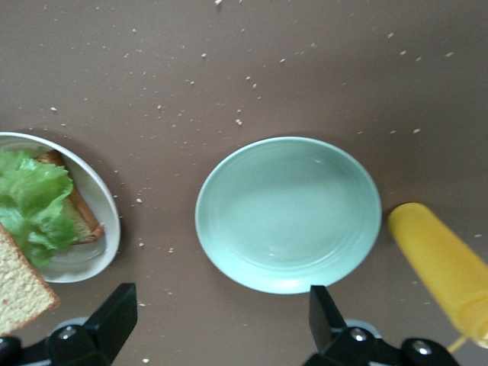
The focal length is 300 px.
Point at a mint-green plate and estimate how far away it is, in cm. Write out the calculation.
Pixel: (288, 210)
Edges: (195, 215), (380, 215)
Apparent span = 380 − 195 = 185 px
True span ≈ 19.7 cm
Depth = focal length × true span ÷ apparent span = 300 × 19.7 ÷ 185 = 31.9 cm
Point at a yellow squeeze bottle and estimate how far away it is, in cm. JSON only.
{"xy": [447, 267], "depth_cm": 24.3}
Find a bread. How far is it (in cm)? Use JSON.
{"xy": [27, 296], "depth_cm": 27.0}
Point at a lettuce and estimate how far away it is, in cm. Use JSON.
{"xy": [34, 187], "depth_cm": 30.9}
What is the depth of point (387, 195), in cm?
32.8
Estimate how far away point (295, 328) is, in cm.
42.6
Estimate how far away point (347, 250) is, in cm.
34.4
